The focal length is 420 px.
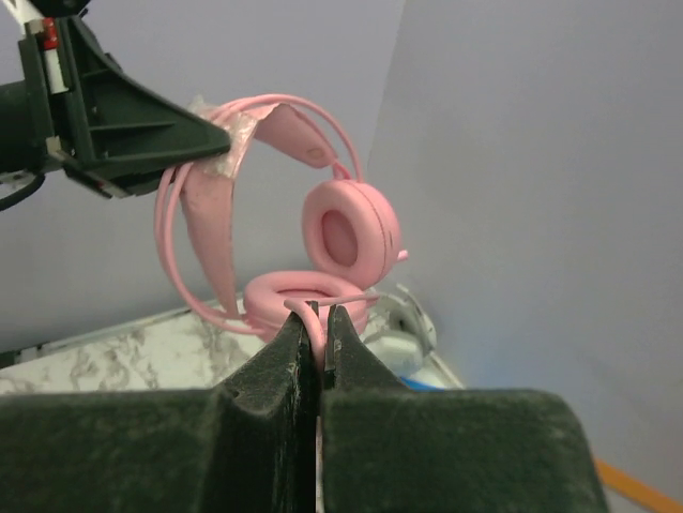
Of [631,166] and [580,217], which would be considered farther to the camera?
[580,217]

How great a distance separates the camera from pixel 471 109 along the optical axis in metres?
0.67

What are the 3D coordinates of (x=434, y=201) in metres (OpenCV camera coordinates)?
(0.174, -0.102, 0.787)

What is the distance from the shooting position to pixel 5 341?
2.341 feet

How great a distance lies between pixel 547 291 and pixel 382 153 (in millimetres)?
432

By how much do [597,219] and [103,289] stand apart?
802 millimetres

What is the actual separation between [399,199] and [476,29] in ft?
1.11

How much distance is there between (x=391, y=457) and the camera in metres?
0.03

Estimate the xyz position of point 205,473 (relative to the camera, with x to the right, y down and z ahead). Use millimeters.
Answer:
(-11, 17, 33)

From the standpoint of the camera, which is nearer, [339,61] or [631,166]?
[631,166]

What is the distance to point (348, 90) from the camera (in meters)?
0.78

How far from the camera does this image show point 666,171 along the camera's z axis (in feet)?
1.51

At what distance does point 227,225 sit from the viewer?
28.5 centimetres

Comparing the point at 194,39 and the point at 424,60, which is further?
the point at 424,60

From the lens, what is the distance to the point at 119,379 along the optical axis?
698 millimetres

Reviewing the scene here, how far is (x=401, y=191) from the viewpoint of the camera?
857 mm

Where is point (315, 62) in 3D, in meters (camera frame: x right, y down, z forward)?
(-0.044, -0.328, 0.711)

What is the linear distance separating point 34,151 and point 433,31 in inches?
25.17

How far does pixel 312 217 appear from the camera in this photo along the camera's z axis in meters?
0.39

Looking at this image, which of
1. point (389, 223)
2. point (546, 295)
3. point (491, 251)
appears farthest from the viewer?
point (491, 251)

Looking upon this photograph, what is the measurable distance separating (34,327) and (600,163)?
0.92m

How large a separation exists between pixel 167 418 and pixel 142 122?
0.27m

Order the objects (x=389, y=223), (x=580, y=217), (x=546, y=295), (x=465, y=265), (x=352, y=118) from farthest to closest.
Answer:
(x=352, y=118) → (x=465, y=265) → (x=546, y=295) → (x=580, y=217) → (x=389, y=223)
